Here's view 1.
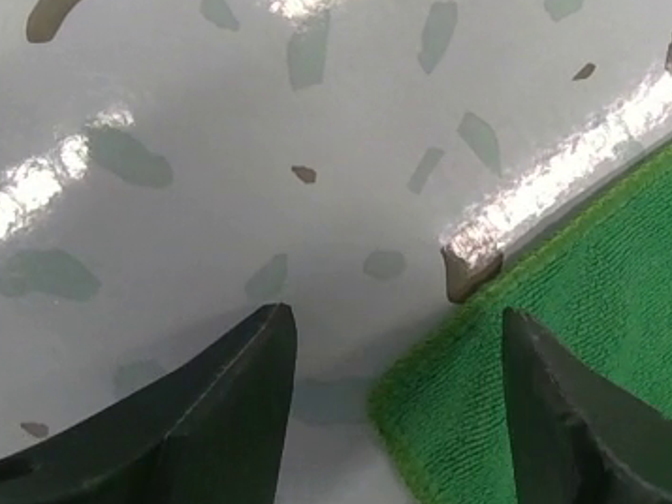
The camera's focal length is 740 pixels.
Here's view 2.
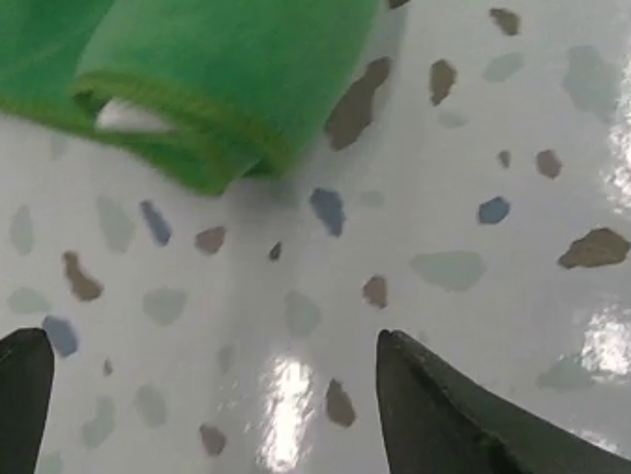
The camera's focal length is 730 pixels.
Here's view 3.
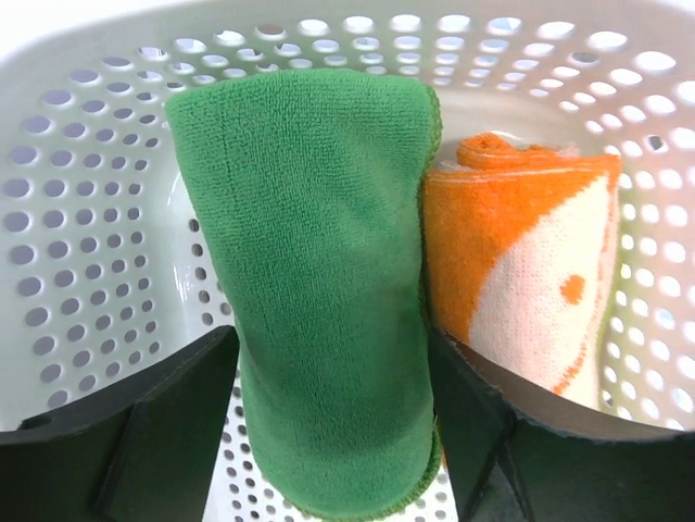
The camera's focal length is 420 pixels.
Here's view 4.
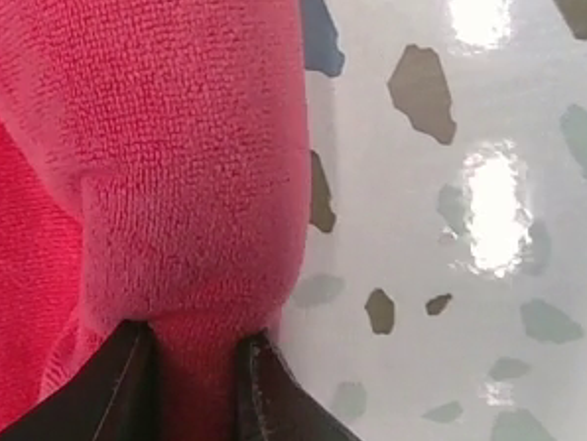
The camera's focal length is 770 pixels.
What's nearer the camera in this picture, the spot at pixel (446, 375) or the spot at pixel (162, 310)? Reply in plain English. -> Of the spot at pixel (446, 375) and the spot at pixel (162, 310), the camera is closer to the spot at pixel (162, 310).
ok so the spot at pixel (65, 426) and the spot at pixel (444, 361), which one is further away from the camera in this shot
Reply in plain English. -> Between the spot at pixel (65, 426) and the spot at pixel (444, 361), the object deeper in the scene is the spot at pixel (444, 361).
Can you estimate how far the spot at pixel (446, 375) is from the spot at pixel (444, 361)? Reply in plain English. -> The distance separating the spot at pixel (444, 361) and the spot at pixel (446, 375) is roughly 3 mm.
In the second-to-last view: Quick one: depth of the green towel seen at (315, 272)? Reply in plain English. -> The camera depth at the green towel seen at (315, 272) is 121 mm.
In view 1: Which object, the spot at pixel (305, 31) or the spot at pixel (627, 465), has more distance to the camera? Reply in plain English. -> Of the spot at pixel (305, 31) and the spot at pixel (627, 465), the more remote from the camera is the spot at pixel (305, 31).
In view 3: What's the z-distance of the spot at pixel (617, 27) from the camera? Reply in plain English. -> The distance from the camera to the spot at pixel (617, 27) is 89 mm.
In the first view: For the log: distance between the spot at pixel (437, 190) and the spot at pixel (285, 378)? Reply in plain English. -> Measured in 3D, the distance from the spot at pixel (437, 190) to the spot at pixel (285, 378) is 50 mm.
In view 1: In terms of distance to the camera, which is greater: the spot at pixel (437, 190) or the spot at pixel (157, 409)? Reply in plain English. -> Between the spot at pixel (437, 190) and the spot at pixel (157, 409), the more distant from the lens is the spot at pixel (437, 190).
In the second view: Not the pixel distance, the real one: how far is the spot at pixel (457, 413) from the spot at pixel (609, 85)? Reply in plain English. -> In the real scene, the spot at pixel (457, 413) and the spot at pixel (609, 85) are separated by 147 mm, point to point.
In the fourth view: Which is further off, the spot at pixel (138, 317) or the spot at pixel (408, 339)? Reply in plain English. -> Depth comparison of the spot at pixel (138, 317) and the spot at pixel (408, 339): the farther is the spot at pixel (408, 339).
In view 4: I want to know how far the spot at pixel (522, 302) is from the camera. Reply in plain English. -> The camera sees the spot at pixel (522, 302) at a depth of 169 mm.
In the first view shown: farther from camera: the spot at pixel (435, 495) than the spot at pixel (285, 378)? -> Yes
